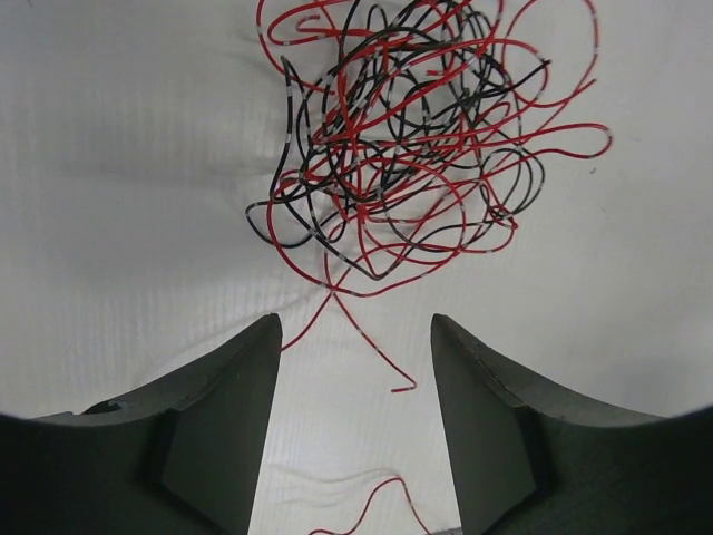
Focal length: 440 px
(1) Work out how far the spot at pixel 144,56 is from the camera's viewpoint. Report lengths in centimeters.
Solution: Around 15.9 centimeters.
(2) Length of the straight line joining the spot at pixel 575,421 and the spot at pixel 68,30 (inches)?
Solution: Best guess: 7.4 inches.
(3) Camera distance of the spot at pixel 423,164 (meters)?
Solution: Its depth is about 0.204 meters.
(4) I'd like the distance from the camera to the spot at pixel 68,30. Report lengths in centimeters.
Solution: I'd estimate 15.0 centimeters.
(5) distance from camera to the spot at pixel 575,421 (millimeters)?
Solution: I'd estimate 59 millimeters.
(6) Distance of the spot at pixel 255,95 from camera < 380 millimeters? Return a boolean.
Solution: true
